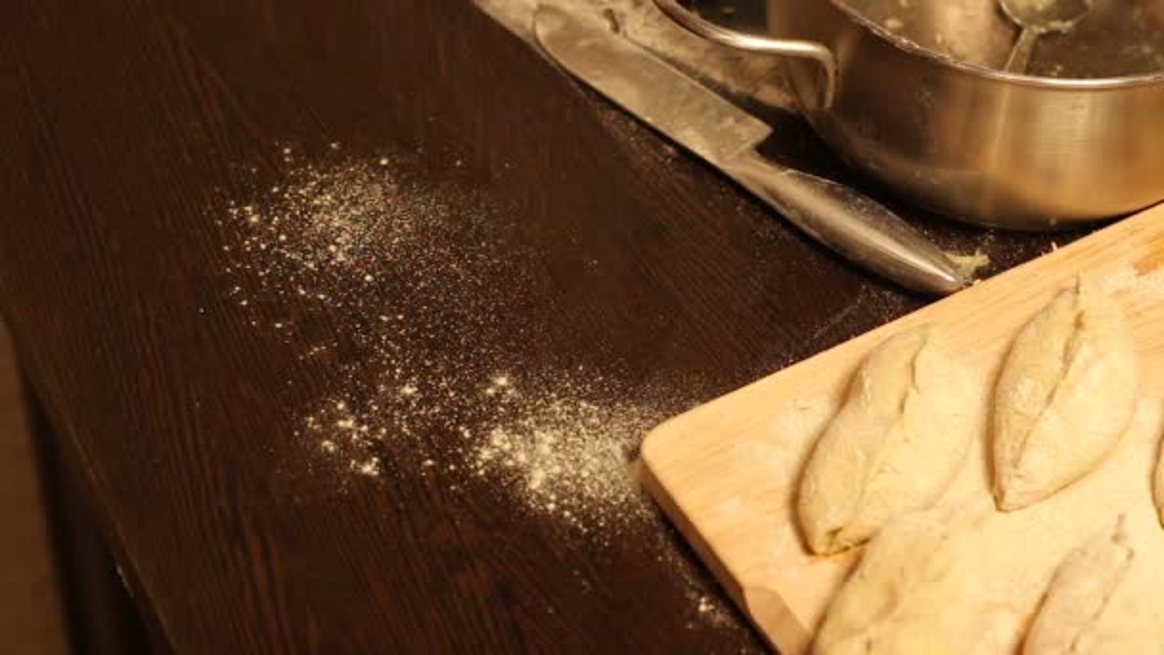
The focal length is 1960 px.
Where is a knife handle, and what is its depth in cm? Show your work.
Location: (849, 225)
Opposite edges: (728, 159), (963, 286)
Size in the image = √((963 - 728)² + (286 - 159)²) = 267 px
Actual size ≈ 12.1 cm
Depth = focal length × actual size / size in the image = 1960 × 12.1 / 267 = 88.8 cm
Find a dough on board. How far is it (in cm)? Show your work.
Location: (1061, 397)
Opposite edges: (1017, 508), (1103, 293)
Size in the image = √((1103 - 1017)² + (508 - 293)²) = 232 px
Actual size ≈ 9.4 cm
Depth = focal length × actual size / size in the image = 1960 × 9.4 / 232 = 79.4 cm
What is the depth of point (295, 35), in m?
1.030
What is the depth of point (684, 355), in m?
0.869
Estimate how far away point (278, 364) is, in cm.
86.3
